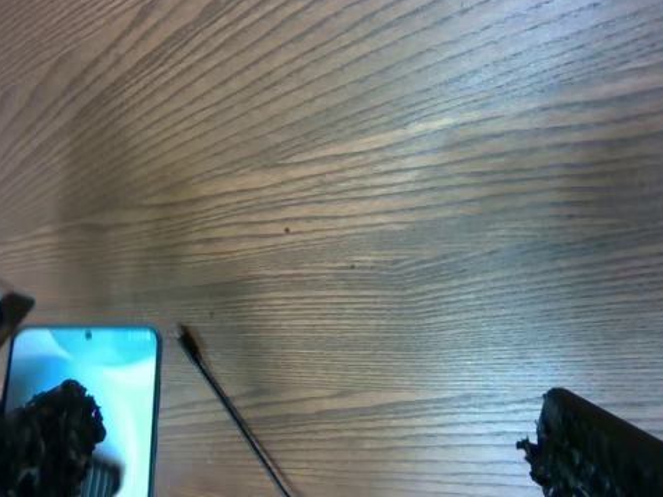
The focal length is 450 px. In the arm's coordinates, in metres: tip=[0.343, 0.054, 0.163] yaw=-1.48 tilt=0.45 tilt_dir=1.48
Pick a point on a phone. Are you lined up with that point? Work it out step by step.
Phone: pixel (107, 357)
Where the gripper would land: (461, 209)
Gap right in the image ≈ -0.157 m
Gap up in the image ≈ -0.073 m
Image right, in the arm's axes = (cos(yaw), sin(yaw)) = (cos(-1.48), sin(-1.48)) = (0.091, -0.996)
Image up, in the arm's axes = (-sin(yaw), cos(yaw)) = (0.996, 0.091)
Move = gap right × image right + gap up × image up = -0.157 × (0.091, -0.996) + (-0.073) × (0.996, 0.091) = (-0.087, 0.150) m
Goal = tip + move = (0.343, 0.054) + (-0.087, 0.150) = (0.256, 0.204) m
Distance to move = √((-0.087)² + 0.150²) = 0.173 m
Lined up (within 0.02 m)? 0.173 ≥ 0.02, so no
